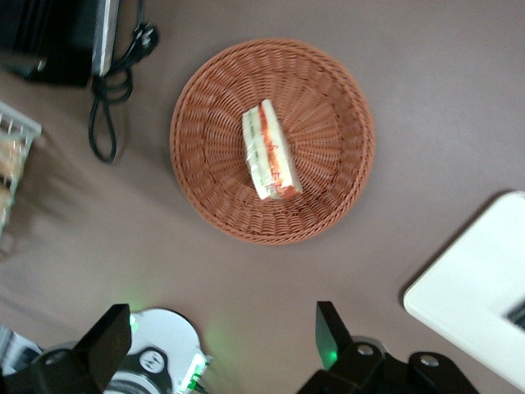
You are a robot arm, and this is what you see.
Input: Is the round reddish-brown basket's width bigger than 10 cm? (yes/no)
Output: Yes
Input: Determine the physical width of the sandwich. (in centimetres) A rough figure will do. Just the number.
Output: 6
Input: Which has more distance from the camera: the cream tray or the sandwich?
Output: cream tray
